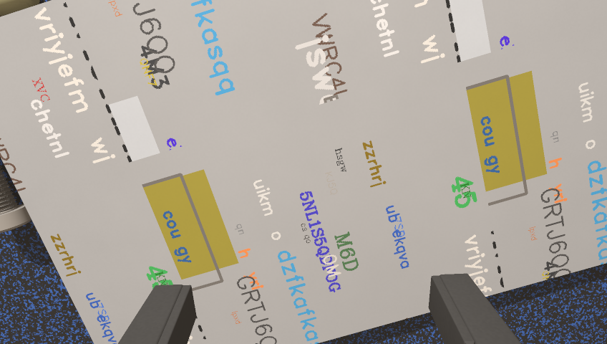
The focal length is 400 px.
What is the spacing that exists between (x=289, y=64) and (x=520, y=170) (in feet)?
0.343

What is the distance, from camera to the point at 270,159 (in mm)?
163

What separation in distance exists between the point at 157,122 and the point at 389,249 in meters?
0.109

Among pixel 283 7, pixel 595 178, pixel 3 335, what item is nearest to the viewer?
pixel 283 7

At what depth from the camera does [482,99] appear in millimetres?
160

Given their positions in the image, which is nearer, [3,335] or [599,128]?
[599,128]

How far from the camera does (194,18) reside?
14.9 cm

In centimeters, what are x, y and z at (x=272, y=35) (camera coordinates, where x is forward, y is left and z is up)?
(15.1, 1.2, 5.1)

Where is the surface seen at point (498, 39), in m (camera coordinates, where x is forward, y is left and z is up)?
(0.154, -0.074, 0.050)

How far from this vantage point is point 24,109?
0.509 ft

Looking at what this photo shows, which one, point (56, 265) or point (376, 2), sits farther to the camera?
point (56, 265)

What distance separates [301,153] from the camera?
0.534 ft

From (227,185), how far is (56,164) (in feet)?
0.223

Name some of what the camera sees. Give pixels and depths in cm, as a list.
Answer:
- book (305,154): 16.3 cm

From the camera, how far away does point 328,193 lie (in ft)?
0.549

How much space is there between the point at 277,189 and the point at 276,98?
3.7 cm

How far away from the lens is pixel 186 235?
17.0 centimetres

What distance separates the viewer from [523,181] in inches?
6.64
